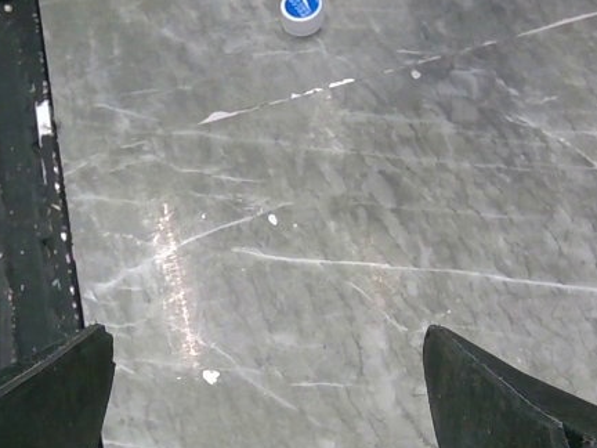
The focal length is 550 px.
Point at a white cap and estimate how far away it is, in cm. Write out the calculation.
Pixel: (304, 3)
Endpoints: (281, 12), (322, 12)
Span in pixels = 322 - 281 = 41 px
Physical span ~ 2.9 cm
Depth = focal length * physical span / span in pixels = 550 * 2.9 / 41 = 38.9 cm
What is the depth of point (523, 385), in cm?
10.0
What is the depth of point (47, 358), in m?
0.115
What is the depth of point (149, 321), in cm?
34.2
